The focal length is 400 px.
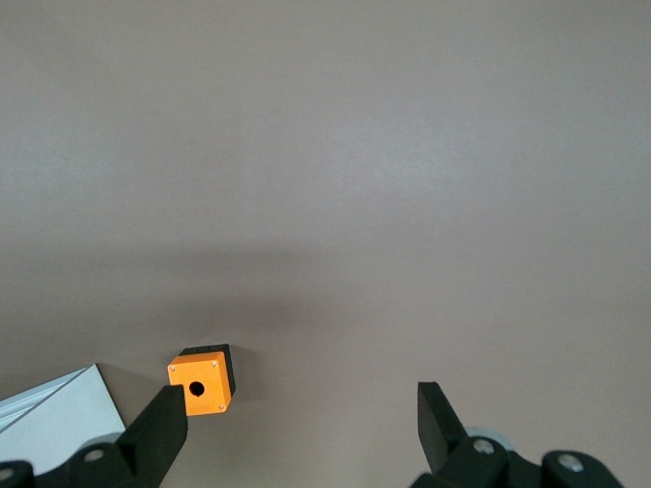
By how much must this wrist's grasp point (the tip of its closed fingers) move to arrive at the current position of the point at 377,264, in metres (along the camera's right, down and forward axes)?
(0.085, -0.031, 0.421)

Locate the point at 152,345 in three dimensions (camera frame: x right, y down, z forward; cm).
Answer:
(-27.1, 15.4, 60.4)

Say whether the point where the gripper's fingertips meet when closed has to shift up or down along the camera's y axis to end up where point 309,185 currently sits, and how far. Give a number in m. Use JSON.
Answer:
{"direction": "up", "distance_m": 0.147}

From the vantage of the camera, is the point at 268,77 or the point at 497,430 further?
the point at 497,430

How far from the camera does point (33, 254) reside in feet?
1.92

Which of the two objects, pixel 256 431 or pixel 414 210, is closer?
pixel 414 210

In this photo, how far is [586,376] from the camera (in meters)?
0.60

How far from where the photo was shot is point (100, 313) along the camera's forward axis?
59.8cm

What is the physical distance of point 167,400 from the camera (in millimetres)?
135

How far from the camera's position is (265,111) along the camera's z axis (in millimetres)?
557

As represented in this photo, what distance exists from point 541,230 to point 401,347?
0.27 m

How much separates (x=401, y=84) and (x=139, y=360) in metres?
0.57

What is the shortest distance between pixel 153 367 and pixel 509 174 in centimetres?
61.0

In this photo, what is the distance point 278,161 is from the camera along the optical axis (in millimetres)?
566

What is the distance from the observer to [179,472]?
24.87 inches

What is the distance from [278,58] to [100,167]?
30.2 cm

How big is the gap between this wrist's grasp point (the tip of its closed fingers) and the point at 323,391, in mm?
479

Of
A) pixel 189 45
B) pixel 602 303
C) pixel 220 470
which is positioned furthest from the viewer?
pixel 220 470

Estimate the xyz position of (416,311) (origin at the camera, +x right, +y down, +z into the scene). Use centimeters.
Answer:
(13.3, 9.9, 59.3)

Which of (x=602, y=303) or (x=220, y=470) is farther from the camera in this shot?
(x=220, y=470)

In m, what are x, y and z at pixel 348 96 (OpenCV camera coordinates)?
(0.029, -0.211, 0.553)

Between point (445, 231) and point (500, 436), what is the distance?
13.48 inches

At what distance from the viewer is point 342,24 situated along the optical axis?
0.54m

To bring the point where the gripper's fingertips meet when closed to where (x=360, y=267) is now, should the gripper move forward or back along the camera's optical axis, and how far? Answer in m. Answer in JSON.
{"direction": "forward", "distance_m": 0.421}

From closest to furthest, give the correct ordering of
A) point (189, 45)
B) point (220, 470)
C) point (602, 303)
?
point (189, 45) < point (602, 303) < point (220, 470)

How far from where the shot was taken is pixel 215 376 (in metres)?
0.54

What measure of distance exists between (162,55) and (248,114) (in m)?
0.14
